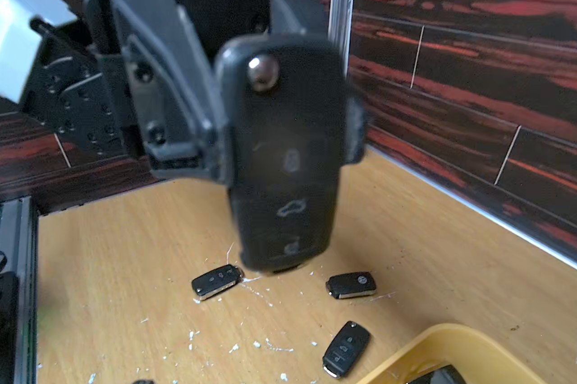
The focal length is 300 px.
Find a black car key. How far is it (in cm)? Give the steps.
Pixel: (349, 344)
Edges: (328, 373), (361, 326)
Size in the image = √((361 − 328)² + (373 − 326)²) = 57 px
True size ≈ 6.7 cm
Distance = focal length × true size / size in the image = 300 × 6.7 / 57 = 35.3 cm
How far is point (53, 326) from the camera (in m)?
0.388
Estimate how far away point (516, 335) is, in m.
0.386
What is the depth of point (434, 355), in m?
0.335
